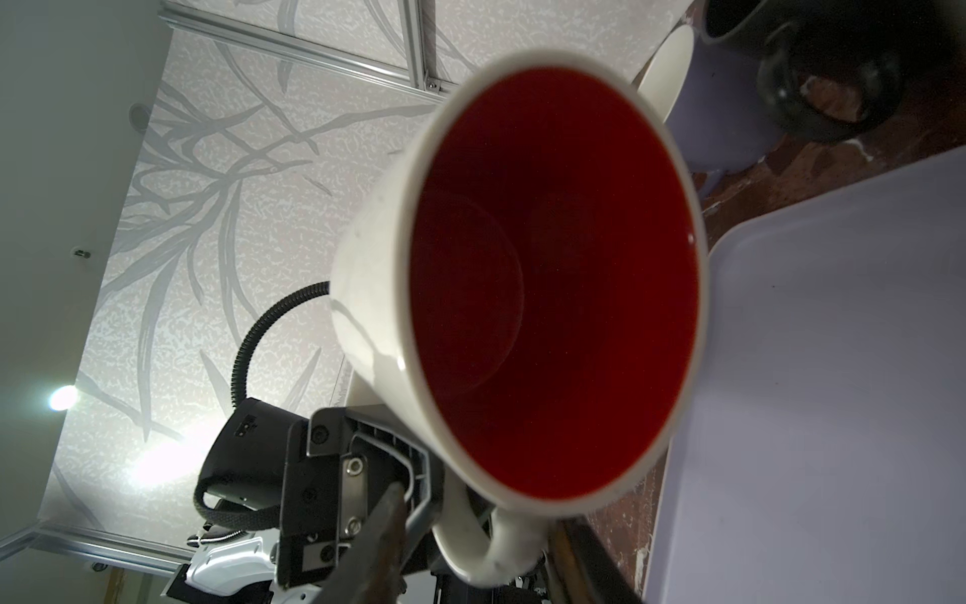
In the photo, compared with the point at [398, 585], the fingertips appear higher.
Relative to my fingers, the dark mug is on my right.
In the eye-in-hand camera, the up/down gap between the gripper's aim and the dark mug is 12.0 centimetres up.
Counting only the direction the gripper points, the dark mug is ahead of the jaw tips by 14.2 centimetres.
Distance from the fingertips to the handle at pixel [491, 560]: 1.7 centimetres.
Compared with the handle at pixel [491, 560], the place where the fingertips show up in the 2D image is higher.
